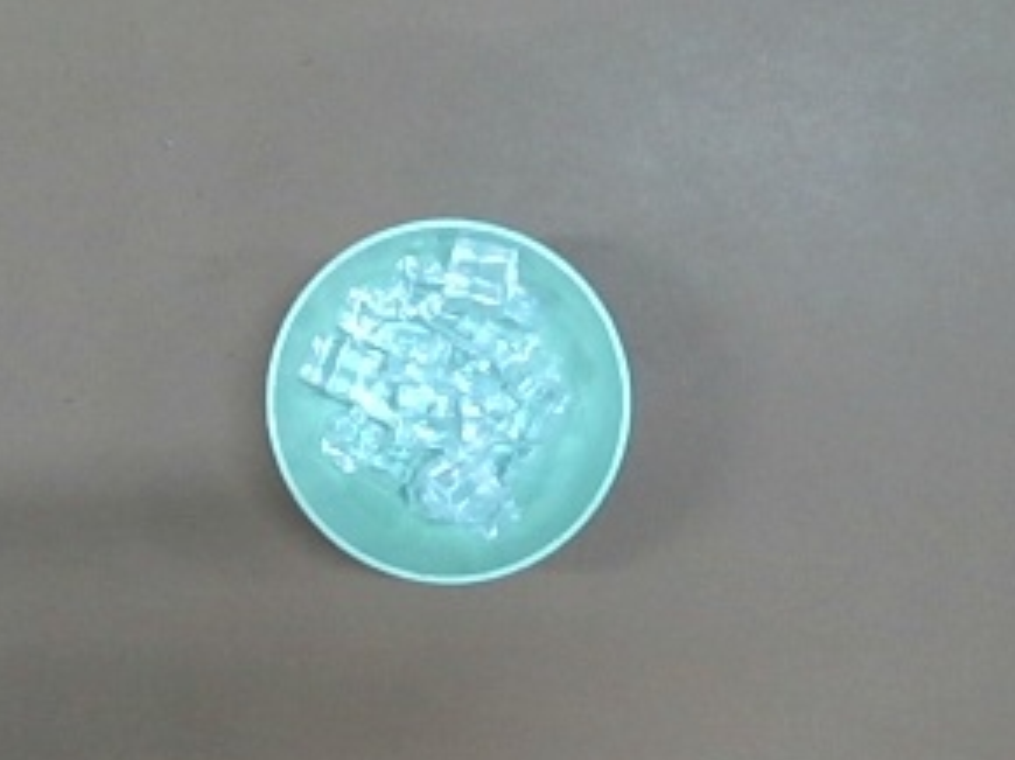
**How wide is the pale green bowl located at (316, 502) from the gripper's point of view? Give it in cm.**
It's about 13.7 cm across.

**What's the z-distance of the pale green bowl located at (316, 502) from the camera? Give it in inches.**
It's 20.5 in away.

